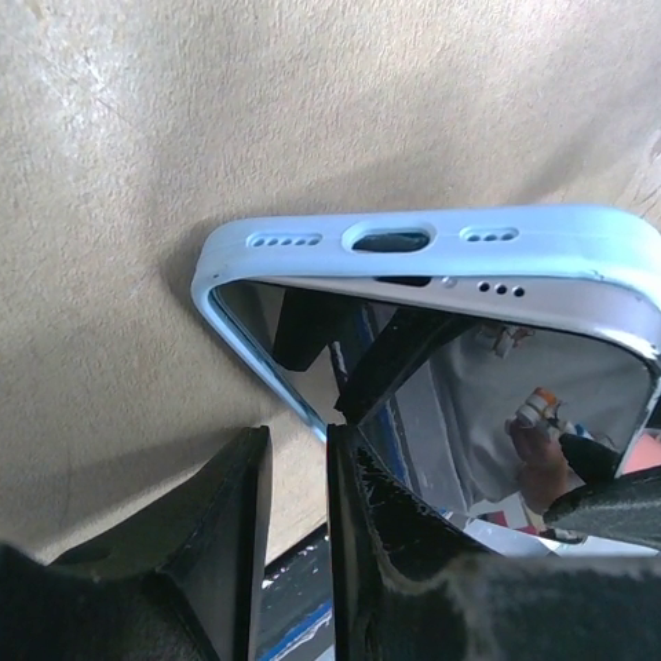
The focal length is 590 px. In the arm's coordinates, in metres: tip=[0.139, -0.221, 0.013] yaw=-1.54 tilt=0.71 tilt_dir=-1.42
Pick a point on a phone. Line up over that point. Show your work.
Phone: pixel (532, 296)
Where the gripper would land: (296, 430)
Error right in the image ≈ 0.015 m
Error up in the image ≈ 0.063 m
Image right, in the arm's axes = (cos(yaw), sin(yaw)) = (cos(-1.54), sin(-1.54)) = (0.031, -1.000)
Image up, in the arm's axes = (-sin(yaw), cos(yaw)) = (1.000, 0.031)
Move = error right × image right + error up × image up = 0.015 × (0.031, -1.000) + 0.063 × (1.000, 0.031) = (0.063, -0.013) m
Target = tip + move = (0.139, -0.221) + (0.063, -0.013) = (0.202, -0.234) m
Length of the move = √(0.063² + (-0.013)²) = 0.064 m
Lined up before moving (within 0.02 m)? 0.064 ≥ 0.02, so no
